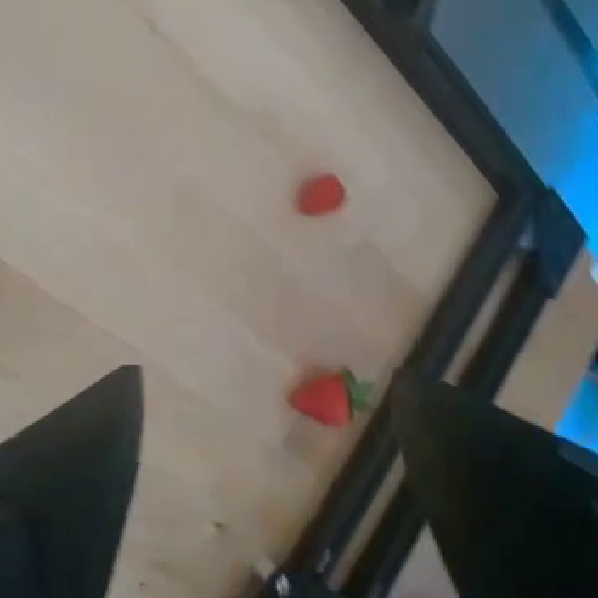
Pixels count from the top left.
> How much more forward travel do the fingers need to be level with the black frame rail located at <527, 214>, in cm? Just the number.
30.6
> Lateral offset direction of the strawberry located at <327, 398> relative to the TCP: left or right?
right
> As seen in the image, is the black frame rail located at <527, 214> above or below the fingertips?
above
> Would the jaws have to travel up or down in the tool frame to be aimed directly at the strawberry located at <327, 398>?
down
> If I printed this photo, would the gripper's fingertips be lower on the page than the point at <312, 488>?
no
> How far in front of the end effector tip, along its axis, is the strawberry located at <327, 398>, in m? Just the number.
0.200
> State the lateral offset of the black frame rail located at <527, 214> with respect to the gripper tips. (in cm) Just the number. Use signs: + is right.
20.8
